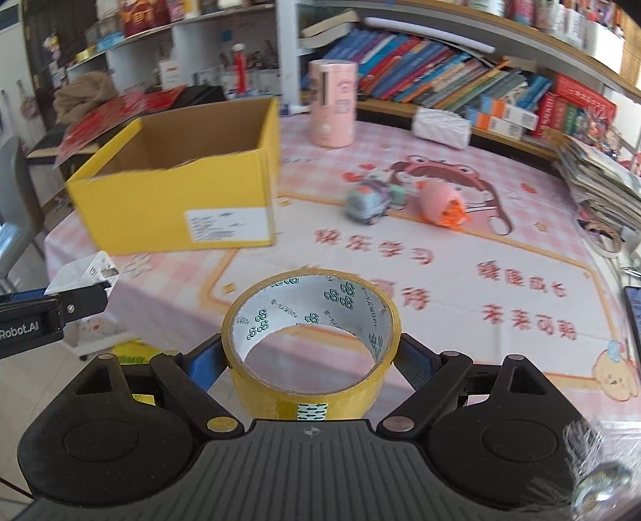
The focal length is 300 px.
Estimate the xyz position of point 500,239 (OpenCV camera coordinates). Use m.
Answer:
(0.257, -0.036, 0.344)

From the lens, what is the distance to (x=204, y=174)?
26.1 centimetres

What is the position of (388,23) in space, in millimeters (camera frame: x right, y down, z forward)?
(175, -547, 491)

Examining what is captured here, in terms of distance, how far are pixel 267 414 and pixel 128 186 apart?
270 millimetres

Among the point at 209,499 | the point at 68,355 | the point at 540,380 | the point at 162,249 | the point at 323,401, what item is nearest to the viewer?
the point at 209,499

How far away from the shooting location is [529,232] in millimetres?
356

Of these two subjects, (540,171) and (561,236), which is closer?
(561,236)

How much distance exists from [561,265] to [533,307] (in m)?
0.122

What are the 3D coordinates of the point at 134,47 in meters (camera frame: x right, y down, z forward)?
(-0.723, -0.898, 0.819)

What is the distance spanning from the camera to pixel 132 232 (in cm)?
30.3

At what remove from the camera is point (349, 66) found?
42.2 centimetres

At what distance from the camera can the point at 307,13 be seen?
58.3 centimetres

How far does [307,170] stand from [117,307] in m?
0.361

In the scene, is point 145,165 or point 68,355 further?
point 68,355

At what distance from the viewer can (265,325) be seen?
5.83 inches

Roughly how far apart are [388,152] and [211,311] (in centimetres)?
42.5

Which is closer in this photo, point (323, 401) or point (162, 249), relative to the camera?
point (323, 401)

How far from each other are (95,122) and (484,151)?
1.114 metres

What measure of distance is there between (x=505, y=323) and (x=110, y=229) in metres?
0.450

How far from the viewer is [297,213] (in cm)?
37.7

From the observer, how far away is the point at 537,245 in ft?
1.106

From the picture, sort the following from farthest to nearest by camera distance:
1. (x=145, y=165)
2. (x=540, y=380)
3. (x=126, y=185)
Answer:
(x=145, y=165)
(x=126, y=185)
(x=540, y=380)

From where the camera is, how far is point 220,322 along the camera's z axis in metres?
0.264
